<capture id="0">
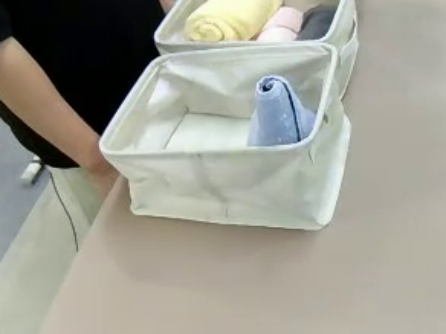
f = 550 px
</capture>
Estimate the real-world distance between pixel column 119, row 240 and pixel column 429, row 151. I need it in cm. about 44.1 cm
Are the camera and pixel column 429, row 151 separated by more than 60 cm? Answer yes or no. yes
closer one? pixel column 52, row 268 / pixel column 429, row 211 pixel column 429, row 211
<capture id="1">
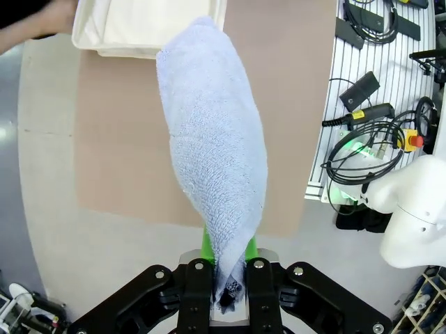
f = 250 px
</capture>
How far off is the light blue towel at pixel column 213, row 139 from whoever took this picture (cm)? about 14.7 cm
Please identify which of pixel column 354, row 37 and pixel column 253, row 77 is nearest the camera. pixel column 253, row 77
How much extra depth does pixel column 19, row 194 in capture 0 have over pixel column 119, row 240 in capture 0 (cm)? about 154.6 cm
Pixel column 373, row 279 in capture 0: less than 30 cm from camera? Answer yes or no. no
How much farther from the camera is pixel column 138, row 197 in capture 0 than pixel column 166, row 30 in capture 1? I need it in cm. 24.9 cm
